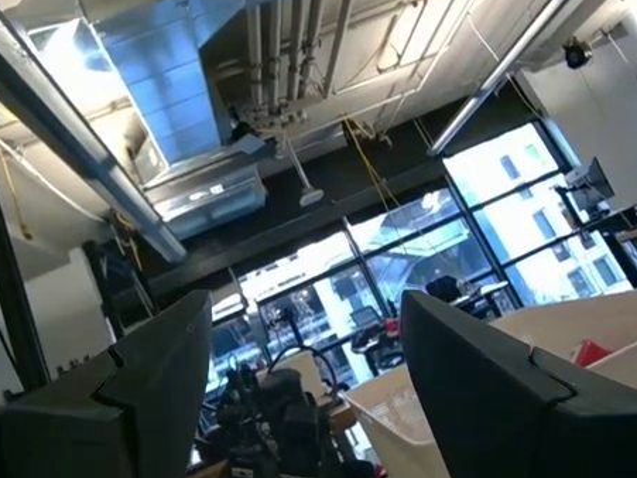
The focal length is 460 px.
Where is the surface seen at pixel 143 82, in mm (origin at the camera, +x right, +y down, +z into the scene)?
(-1017, -907, 2567)

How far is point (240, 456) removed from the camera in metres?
0.58

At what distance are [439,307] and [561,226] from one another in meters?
5.56

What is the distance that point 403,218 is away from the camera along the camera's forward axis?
500.2 cm

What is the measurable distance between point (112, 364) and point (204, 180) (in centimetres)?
409.5

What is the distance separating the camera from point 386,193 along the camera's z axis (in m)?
5.01

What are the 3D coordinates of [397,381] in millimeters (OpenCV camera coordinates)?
(109, 198, 653)

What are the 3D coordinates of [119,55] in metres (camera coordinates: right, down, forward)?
(-1.046, -0.962, 2.306)

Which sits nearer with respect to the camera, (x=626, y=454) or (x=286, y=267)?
(x=626, y=454)

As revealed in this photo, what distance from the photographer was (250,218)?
4.77 m

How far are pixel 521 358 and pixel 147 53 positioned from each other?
8.864 feet

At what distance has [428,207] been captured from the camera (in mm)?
5072

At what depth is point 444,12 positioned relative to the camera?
3.88 meters

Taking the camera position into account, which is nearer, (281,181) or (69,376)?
(69,376)

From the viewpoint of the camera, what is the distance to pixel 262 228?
4760 millimetres

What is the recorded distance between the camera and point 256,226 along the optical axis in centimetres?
475.7

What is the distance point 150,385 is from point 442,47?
4712 millimetres

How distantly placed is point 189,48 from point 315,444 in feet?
8.11

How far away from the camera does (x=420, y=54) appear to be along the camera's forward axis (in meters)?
4.27

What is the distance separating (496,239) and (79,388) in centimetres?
523.7

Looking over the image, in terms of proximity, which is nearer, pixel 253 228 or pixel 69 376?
pixel 69 376
